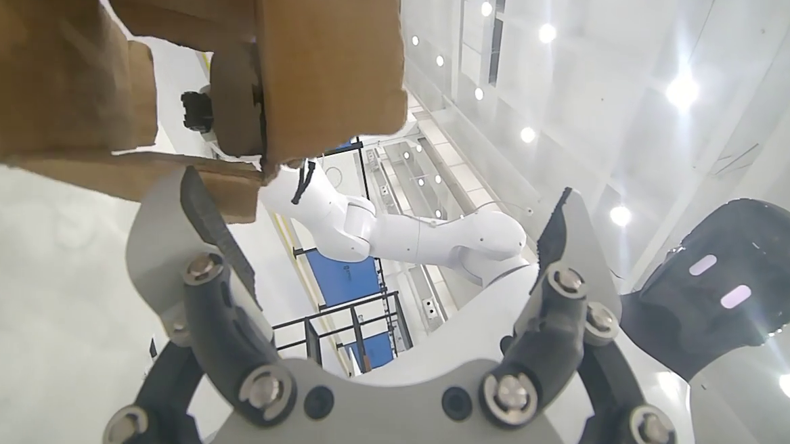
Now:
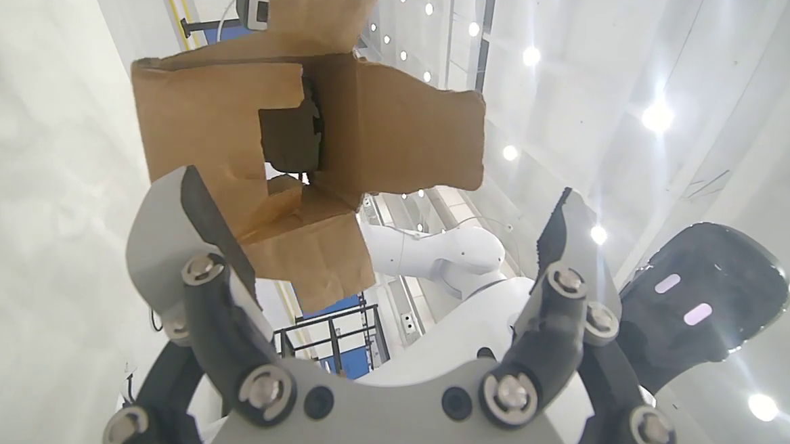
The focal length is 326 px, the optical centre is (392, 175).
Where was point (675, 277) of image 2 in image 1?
[711, 258]
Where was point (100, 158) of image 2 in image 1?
hidden
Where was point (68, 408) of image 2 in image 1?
[87, 406]
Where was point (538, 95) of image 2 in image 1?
[555, 74]
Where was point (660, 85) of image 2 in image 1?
[684, 58]
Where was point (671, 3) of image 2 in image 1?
out of view
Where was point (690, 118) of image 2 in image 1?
[717, 91]
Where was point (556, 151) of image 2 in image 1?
[576, 132]
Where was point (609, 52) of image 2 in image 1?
[630, 25]
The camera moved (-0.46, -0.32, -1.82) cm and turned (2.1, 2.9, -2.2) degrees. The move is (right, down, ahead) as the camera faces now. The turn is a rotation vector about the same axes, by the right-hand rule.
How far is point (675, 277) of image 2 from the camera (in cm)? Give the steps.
Match in image 1: (711, 258)
Lens distortion: too large to triangulate
Depth ≈ 44.5 cm
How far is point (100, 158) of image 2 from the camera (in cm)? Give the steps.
Match in image 1: hidden, so can't triangulate
Depth ≈ 40.5 cm
